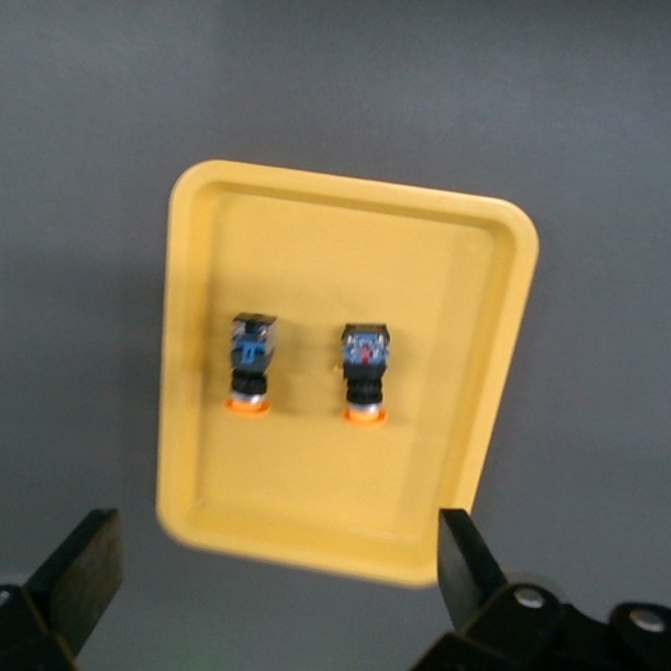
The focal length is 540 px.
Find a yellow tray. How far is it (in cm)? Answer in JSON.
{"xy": [295, 485], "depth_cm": 49.2}
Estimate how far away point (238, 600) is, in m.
0.542
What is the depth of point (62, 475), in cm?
52.0
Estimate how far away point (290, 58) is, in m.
0.387
